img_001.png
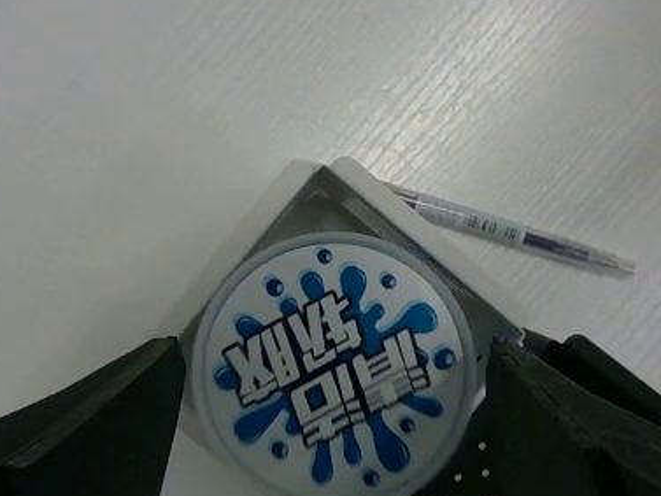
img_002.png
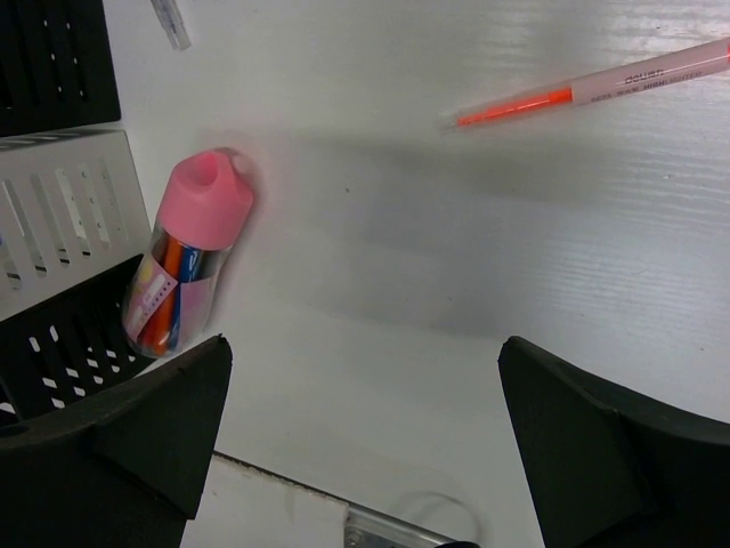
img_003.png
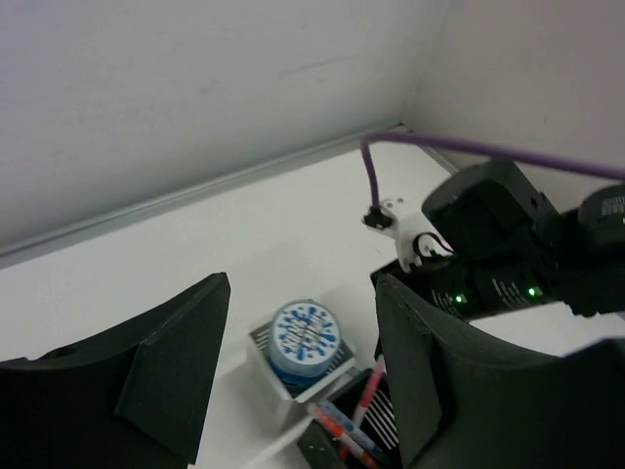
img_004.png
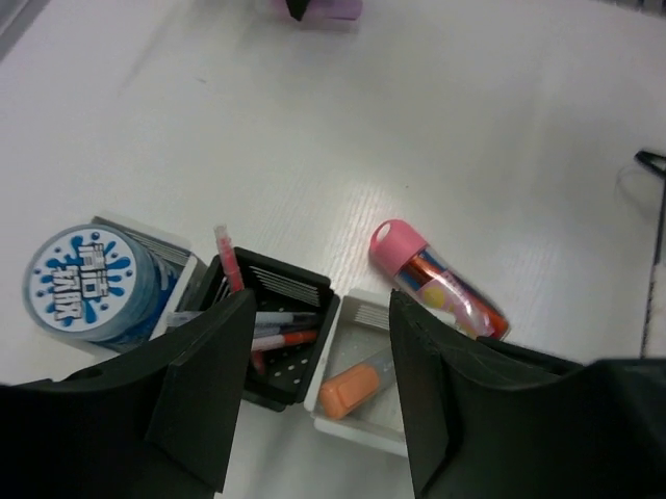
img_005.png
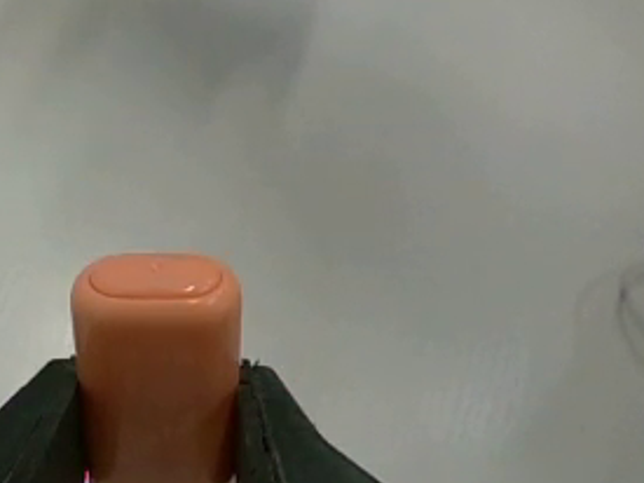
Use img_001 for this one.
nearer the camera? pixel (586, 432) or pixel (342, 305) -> pixel (586, 432)
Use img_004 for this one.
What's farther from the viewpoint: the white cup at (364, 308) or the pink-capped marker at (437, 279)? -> pink-capped marker
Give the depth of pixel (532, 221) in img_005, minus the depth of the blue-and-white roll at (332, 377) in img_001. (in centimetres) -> 32.1
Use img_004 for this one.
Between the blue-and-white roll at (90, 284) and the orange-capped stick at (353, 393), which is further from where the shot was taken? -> orange-capped stick
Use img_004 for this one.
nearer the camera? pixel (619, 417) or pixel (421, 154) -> pixel (619, 417)
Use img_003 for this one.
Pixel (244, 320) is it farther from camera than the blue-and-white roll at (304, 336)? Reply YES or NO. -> YES
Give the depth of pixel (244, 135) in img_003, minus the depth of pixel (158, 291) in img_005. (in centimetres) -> 52.5
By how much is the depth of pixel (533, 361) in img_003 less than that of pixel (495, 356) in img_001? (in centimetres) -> 8.0
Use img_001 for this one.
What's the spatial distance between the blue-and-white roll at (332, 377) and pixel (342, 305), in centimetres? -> 1.6
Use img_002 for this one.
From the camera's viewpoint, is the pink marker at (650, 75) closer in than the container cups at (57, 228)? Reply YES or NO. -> YES
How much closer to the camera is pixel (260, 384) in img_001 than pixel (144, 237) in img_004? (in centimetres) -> 12.0
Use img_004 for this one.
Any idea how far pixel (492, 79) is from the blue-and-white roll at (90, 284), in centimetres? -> 42.5
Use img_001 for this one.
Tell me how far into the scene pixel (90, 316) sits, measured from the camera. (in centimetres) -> 28.6
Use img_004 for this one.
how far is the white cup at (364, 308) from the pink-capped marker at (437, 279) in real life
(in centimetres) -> 7.8
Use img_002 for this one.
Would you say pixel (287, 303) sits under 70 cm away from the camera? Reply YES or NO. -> YES
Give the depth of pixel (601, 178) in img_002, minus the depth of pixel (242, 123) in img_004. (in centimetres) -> -23.4
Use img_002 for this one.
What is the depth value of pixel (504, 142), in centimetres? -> 19.1
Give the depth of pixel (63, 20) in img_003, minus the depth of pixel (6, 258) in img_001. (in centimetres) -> 11.1
